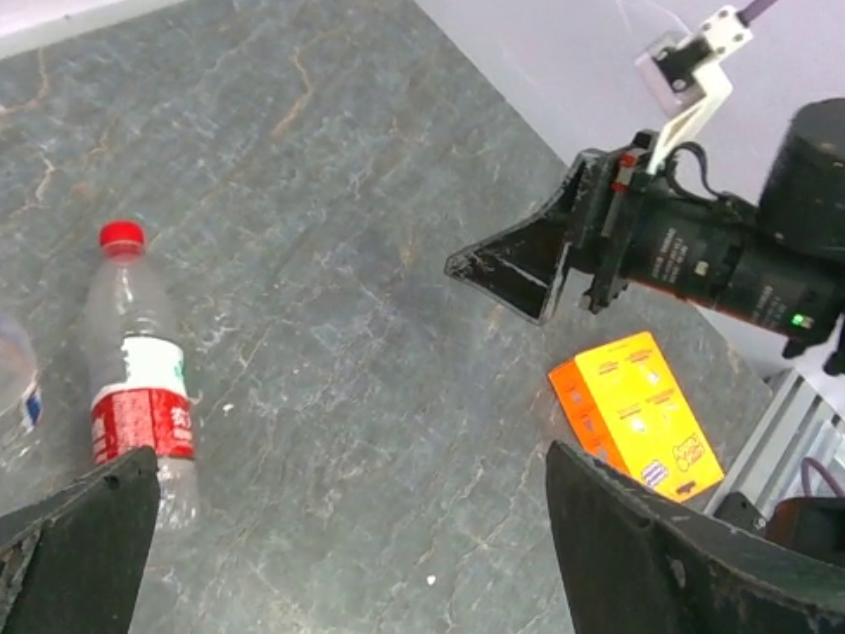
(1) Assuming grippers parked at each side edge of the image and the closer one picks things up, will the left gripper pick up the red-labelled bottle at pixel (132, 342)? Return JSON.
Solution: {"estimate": "yes"}
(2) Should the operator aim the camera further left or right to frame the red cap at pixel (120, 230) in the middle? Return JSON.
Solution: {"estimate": "left"}
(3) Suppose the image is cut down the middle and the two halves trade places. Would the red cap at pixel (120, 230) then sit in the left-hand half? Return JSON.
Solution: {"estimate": "no"}
